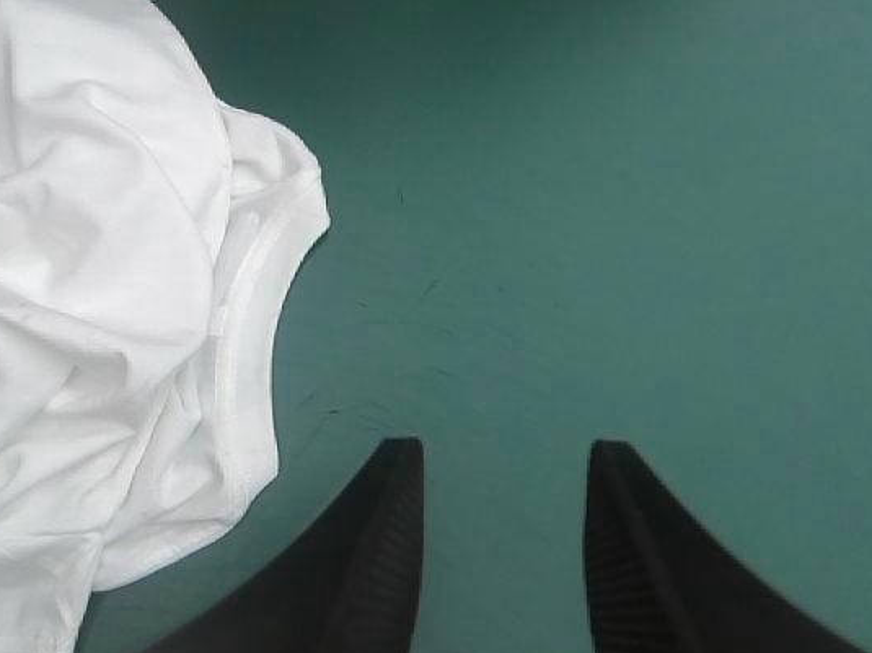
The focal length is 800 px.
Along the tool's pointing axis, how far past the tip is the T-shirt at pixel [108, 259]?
Approx. 8.7 in
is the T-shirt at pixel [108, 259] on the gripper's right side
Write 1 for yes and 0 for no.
0
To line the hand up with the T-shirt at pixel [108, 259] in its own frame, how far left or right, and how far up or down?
Left 6.6 in, down 1.5 in
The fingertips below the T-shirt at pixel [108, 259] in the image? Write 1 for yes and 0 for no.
1
